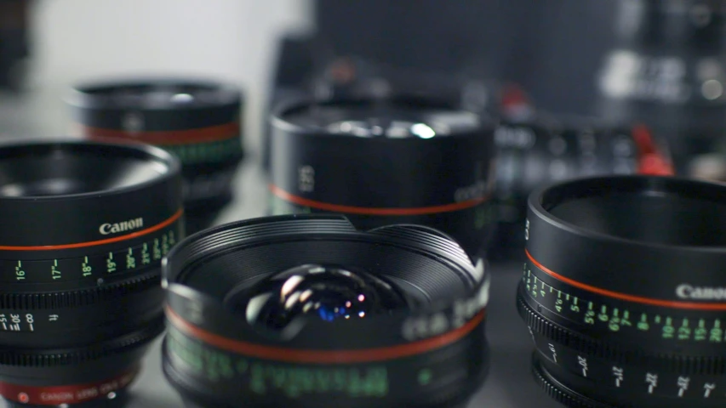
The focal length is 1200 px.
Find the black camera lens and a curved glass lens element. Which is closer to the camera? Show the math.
Black camera lens: pixel (386, 165), depth ≈ 58.1 cm
Curved glass lens element: pixel (320, 297), depth ≈ 48.8 cm
Comparison: 48.8 < 58.1
Closer: curved glass lens element
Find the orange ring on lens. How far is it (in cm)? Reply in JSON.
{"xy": [323, 354], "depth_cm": 43.7}
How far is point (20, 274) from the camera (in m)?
0.525
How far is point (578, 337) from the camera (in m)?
0.497
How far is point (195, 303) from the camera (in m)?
0.448
